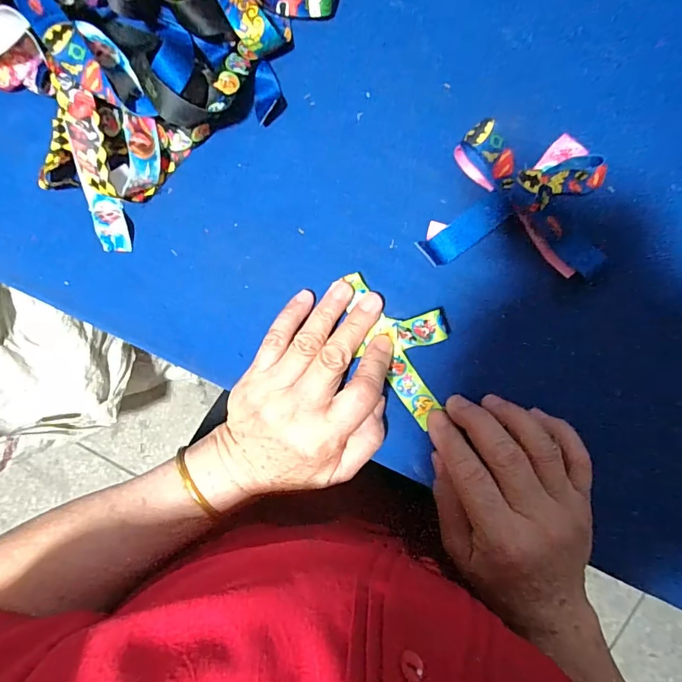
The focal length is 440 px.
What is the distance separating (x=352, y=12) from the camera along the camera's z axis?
0.969 feet

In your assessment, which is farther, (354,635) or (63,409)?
(63,409)

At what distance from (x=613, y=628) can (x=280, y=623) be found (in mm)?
1222

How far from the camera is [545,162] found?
0.284 m

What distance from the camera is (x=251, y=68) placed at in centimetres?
29.3

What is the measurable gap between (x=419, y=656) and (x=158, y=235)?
0.301 metres

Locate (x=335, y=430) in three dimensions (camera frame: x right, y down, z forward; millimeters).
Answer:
(-4, 57, 276)

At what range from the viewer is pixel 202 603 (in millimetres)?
201

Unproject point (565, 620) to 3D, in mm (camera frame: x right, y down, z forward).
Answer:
(147, 183, 286)

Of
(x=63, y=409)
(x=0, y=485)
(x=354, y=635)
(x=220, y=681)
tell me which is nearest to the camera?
(x=220, y=681)

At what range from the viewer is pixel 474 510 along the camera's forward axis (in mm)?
272

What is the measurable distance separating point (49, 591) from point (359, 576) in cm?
21.1

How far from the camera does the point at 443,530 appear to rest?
1.001 ft

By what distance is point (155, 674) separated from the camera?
171 mm

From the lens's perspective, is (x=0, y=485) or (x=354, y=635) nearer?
(x=354, y=635)

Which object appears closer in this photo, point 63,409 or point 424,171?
point 424,171

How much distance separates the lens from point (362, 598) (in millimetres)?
213

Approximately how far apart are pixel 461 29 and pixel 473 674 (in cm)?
37.9

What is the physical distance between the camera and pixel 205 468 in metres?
0.314

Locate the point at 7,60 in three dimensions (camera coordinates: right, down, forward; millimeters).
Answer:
(-226, -190, 296)

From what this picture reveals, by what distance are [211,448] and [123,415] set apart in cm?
91.1

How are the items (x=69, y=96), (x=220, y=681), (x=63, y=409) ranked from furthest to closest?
(x=63, y=409) → (x=69, y=96) → (x=220, y=681)

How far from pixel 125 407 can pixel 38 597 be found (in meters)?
0.886
